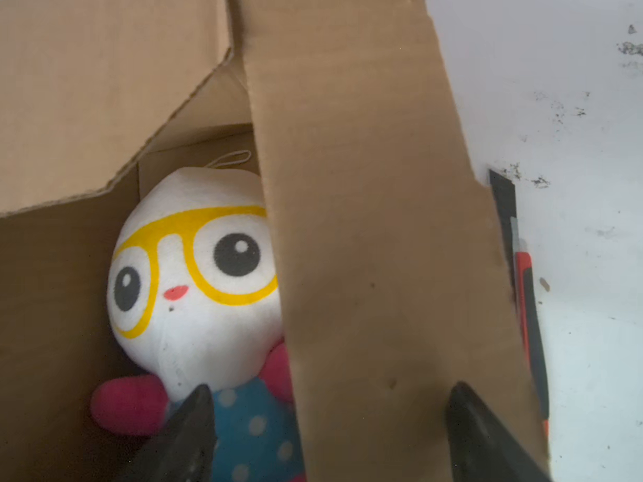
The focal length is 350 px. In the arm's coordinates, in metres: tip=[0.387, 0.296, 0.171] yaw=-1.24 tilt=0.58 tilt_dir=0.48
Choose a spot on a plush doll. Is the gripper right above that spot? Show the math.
Plush doll: at (191, 272)
Where the gripper would land: (329, 401)
Error right in the picture ~ -0.070 m
Error up in the picture ~ 0.027 m
Picture right, in the arm's axes = (cos(yaw), sin(yaw)) = (cos(-1.24), sin(-1.24)) = (0.325, -0.946)
Picture up, in the arm's axes = (-sin(yaw), cos(yaw)) = (0.946, 0.325)
Move = error right * picture right + error up * picture up = -0.070 * (0.325, -0.946) + 0.027 * (0.946, 0.325) = (0.003, 0.075) m
New position = tip + move = (0.387, 0.296) + (0.003, 0.075) = (0.390, 0.371) m
Distance to move = sqrt(0.003**2 + 0.075**2) = 0.075 m
Lined up (within 0.02 m)? 0.075 >= 0.02, so no
